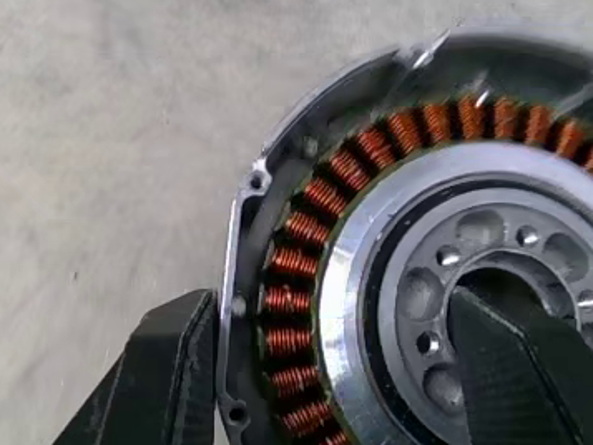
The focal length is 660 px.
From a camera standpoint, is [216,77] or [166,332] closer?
[166,332]

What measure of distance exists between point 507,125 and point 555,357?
0.046 m

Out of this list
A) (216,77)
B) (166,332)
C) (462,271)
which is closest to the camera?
(166,332)

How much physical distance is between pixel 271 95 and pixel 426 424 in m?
0.072

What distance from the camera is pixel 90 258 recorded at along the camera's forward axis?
0.117 m

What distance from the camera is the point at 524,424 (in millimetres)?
66

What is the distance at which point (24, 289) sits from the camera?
11.4cm

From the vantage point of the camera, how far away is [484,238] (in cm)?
9.9

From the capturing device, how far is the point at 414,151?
0.321ft

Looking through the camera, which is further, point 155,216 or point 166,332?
point 155,216

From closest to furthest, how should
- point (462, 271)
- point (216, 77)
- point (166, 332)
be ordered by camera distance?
point (166, 332) < point (462, 271) < point (216, 77)

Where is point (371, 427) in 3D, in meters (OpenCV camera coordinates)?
(0.010, 0.028, 0.091)

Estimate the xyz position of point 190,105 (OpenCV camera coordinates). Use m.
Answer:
(-0.021, -0.023, 0.129)

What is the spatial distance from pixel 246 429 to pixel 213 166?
5.4 centimetres

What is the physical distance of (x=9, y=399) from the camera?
0.108 m

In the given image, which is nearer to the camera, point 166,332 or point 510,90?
point 166,332

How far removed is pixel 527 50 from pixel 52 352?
93 millimetres

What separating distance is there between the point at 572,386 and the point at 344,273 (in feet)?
0.125

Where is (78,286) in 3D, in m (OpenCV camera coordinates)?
(-0.039, 0.012, 0.116)

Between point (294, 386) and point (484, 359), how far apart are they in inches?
1.05

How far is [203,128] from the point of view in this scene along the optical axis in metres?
0.128

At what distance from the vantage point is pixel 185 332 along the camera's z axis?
6.9 centimetres

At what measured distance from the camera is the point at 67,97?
126 mm
